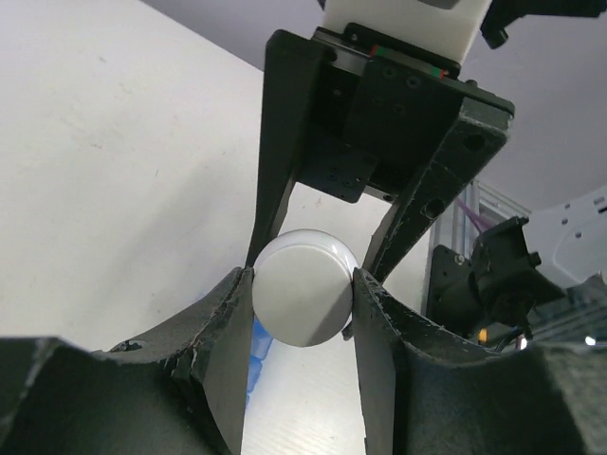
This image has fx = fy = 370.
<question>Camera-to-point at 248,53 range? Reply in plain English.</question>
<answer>Somewhere near 0.627 m.</answer>
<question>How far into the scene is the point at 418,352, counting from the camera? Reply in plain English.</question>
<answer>It's roughly 0.066 m from the lens.</answer>
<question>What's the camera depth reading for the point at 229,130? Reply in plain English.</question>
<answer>0.490 m, roughly.</answer>
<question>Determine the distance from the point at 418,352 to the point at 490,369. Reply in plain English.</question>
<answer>Roughly 0.026 m in a straight line.</answer>
